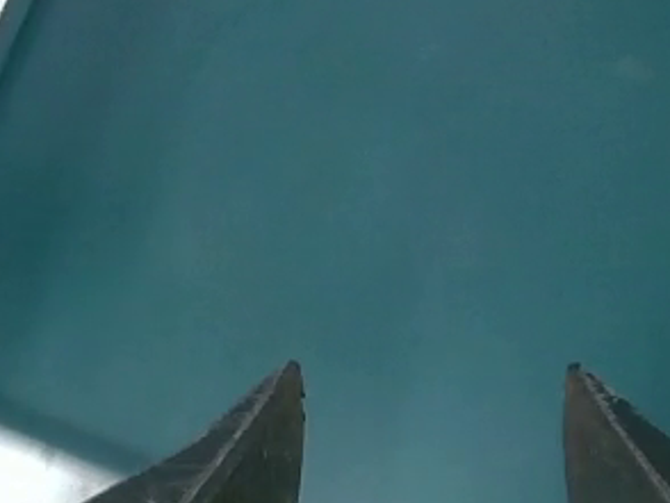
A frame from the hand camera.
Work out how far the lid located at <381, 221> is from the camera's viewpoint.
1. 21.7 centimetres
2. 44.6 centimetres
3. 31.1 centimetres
3. 31.1 centimetres
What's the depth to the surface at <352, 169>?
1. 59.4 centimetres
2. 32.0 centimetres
2. 32.0 centimetres
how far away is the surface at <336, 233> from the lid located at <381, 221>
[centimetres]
1.7 centimetres
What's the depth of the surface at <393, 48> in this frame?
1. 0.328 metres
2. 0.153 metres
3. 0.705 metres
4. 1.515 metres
1. 0.328 metres
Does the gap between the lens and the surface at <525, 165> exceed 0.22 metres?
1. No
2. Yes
2. Yes
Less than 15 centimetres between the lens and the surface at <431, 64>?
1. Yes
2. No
2. No
